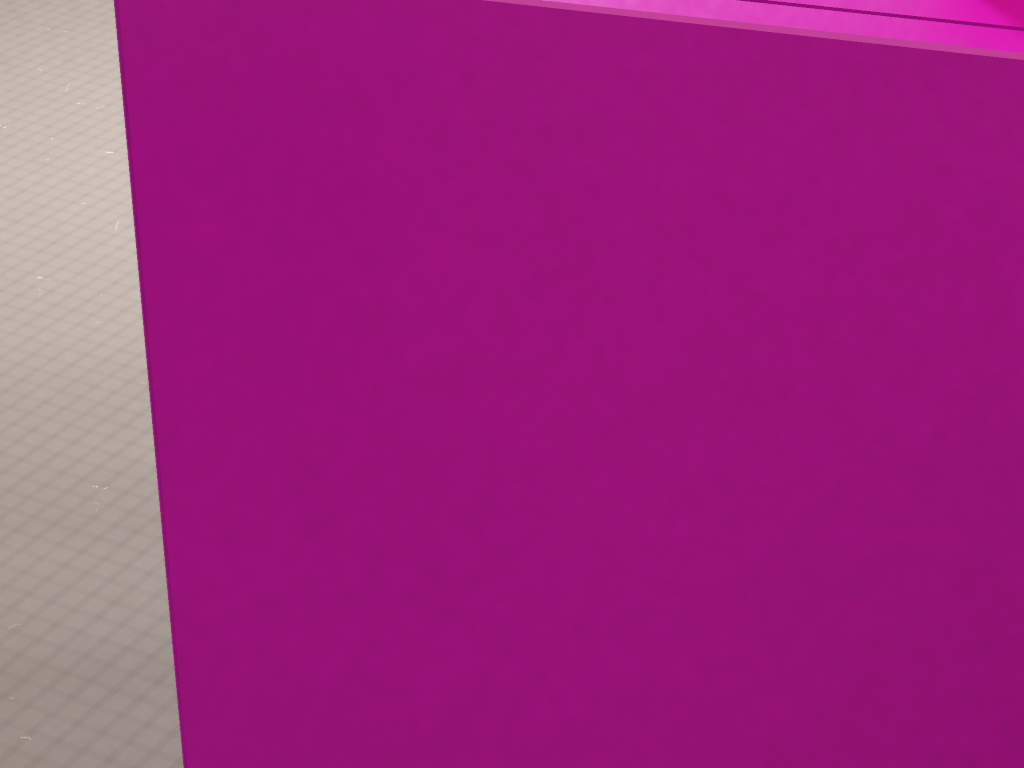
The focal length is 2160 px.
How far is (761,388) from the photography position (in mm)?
455

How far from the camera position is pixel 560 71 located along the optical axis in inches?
17.13

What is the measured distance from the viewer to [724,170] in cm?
43.4

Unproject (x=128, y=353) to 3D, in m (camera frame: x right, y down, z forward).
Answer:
(-0.236, -0.019, 1.332)

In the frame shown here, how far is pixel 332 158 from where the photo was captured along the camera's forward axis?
0.461m

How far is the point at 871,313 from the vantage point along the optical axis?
0.439 metres

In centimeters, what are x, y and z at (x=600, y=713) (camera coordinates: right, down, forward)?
(2.1, 7.8, 51.0)

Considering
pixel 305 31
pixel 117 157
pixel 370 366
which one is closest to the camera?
pixel 305 31

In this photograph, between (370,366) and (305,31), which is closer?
(305,31)

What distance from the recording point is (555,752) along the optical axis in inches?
20.48

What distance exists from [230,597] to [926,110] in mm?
214

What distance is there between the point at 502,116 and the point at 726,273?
0.056 m

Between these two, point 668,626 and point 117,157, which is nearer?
point 668,626

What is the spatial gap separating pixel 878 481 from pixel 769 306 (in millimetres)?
46

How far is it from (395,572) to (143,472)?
72.5cm

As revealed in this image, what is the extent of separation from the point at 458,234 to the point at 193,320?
71mm

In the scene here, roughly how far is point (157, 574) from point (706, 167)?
738 mm

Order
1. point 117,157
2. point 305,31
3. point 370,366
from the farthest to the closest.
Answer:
point 117,157, point 370,366, point 305,31

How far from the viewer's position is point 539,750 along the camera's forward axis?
1.711 feet

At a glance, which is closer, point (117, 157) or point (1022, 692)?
point (1022, 692)

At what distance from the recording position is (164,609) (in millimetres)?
1096

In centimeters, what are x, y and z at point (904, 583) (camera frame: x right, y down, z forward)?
(8.5, 4.3, 46.7)

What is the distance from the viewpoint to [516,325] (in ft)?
1.531
